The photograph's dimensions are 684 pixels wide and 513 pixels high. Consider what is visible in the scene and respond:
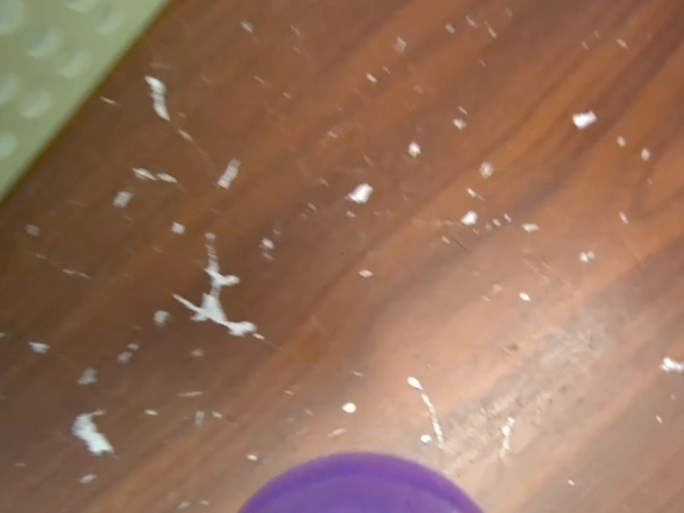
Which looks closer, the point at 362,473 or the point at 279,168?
the point at 362,473

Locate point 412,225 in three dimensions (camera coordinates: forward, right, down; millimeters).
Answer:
(182, 25, -9)

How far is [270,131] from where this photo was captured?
0.180 m

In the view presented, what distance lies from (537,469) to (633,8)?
0.507ft

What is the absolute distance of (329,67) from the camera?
7.11 inches

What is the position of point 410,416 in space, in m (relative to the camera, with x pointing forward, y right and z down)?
(0.183, 0.024, 0.053)

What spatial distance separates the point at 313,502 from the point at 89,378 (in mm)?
125

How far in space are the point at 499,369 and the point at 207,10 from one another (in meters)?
0.149

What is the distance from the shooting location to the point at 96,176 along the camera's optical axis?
17.8 centimetres

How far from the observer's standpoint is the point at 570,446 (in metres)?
0.185

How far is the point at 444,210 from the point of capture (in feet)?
0.599

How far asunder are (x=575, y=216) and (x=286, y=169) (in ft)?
0.333

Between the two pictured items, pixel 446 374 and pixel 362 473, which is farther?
pixel 446 374

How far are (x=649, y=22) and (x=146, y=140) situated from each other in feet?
0.577

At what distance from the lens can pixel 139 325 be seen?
7.06 inches

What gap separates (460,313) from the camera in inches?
7.20

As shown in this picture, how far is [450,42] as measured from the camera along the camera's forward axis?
0.598ft

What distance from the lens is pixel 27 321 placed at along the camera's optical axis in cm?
17.8

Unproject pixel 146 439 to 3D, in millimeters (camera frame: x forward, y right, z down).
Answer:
(180, -65, 58)

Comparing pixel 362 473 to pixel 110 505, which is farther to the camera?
pixel 110 505

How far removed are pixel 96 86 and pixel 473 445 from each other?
16.8 cm
